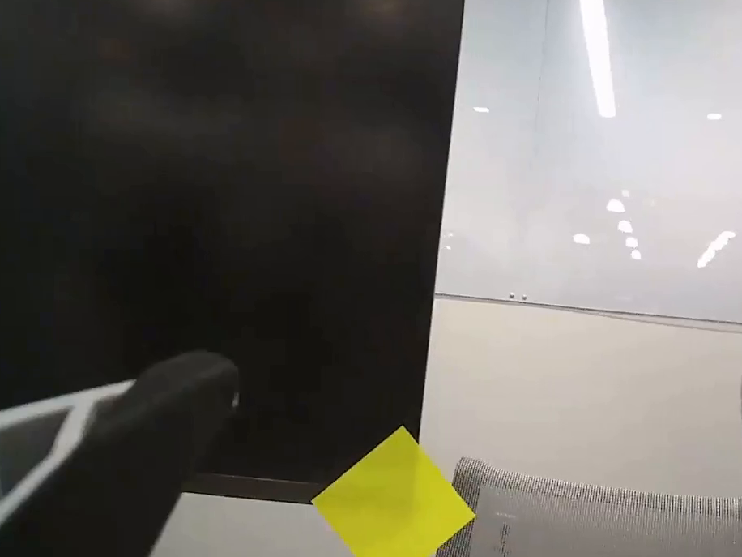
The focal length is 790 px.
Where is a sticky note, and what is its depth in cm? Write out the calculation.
Pixel: (396, 511)
Edges: (347, 547), (440, 471)
Span in the image = √((440 - 347)² + (547 - 471)²) = 120 px
Actual span ≈ 7.7 cm
Distance = focal length × actual span / span in the image = 790 × 7.7 / 120 = 50.7 cm
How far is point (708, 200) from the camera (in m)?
2.706
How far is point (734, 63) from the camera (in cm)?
280.8
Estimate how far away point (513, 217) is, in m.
2.834
